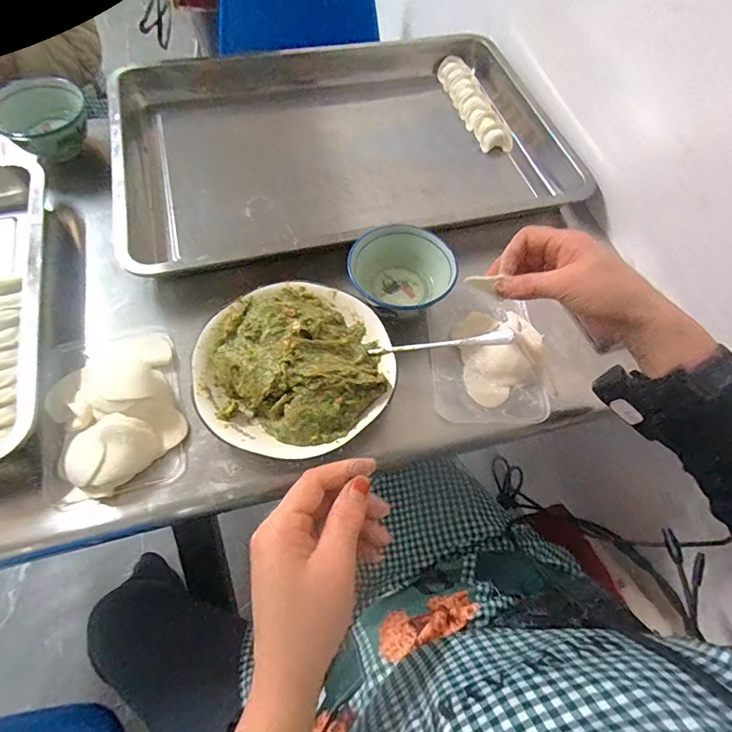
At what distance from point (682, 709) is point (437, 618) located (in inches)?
9.48

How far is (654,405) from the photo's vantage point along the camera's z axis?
0.386m

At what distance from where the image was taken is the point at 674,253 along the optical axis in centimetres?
50.5

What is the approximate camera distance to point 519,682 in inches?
9.36

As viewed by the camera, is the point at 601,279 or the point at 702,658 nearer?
the point at 702,658

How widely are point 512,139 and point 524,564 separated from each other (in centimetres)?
60.8

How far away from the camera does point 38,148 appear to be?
57.8 centimetres

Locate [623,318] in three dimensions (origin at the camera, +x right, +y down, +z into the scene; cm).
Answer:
(20.8, -3.9, 35.6)

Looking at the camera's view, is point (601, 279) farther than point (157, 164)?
No

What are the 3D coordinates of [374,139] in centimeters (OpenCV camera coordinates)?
(1.4, -35.8, 69.5)

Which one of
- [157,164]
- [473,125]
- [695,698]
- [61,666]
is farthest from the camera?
[61,666]

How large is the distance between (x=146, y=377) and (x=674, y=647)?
1.483ft

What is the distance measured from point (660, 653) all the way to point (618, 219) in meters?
0.516

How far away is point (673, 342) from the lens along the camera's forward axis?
0.345 metres

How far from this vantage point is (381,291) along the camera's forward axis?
1.675 ft

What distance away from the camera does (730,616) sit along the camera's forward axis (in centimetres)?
52.3

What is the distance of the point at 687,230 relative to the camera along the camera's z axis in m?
0.485

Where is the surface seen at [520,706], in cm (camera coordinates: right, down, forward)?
(7.8, 17.1, 22.2)

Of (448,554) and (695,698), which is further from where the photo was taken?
(448,554)

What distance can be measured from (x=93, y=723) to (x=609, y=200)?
0.994 meters

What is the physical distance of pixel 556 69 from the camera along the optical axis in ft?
2.159

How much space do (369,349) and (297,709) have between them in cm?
30.2

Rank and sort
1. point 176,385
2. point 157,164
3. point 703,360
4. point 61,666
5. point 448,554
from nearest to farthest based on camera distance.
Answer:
point 703,360
point 176,385
point 448,554
point 157,164
point 61,666
